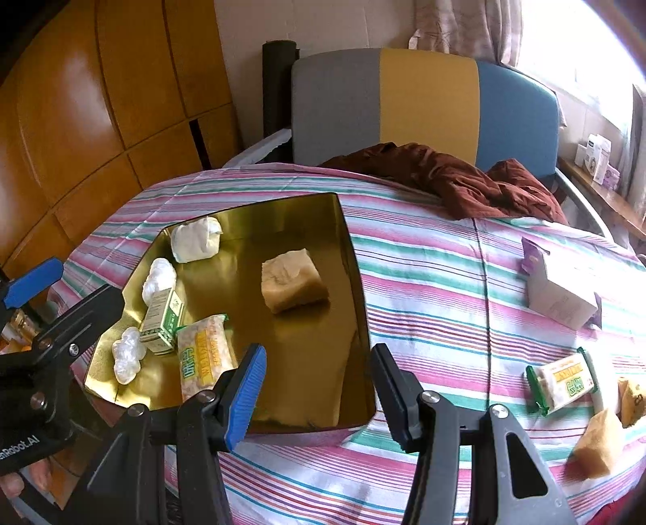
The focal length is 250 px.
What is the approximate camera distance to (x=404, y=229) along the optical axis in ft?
1.078

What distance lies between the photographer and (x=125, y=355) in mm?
196

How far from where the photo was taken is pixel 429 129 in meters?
0.715

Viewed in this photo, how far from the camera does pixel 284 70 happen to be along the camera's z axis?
825mm

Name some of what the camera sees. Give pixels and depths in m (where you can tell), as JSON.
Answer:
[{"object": "snack packet", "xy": [203, 355], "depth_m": 0.194}, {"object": "white-and-purple box", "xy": [561, 299]}, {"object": "gold tray", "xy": [306, 355], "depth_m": 0.219}, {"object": "beige block", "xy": [597, 448]}]

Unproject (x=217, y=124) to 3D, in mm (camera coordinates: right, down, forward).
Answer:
(-547, -859, 1075)

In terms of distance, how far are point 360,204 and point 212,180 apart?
16.65 inches

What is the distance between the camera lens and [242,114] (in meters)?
1.203

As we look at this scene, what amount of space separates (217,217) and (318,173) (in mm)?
257

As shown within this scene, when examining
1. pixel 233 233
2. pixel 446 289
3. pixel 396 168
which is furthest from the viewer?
pixel 396 168

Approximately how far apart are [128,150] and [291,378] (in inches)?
41.58

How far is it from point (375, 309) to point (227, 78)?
1.548 m

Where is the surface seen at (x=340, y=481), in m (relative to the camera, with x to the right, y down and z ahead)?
(0.017, 0.148, 0.139)

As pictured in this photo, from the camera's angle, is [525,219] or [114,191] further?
[114,191]

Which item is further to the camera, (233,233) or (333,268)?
(233,233)

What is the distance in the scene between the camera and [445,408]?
0.066m

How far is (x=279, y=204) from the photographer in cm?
32.4

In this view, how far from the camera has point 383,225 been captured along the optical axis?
339 mm
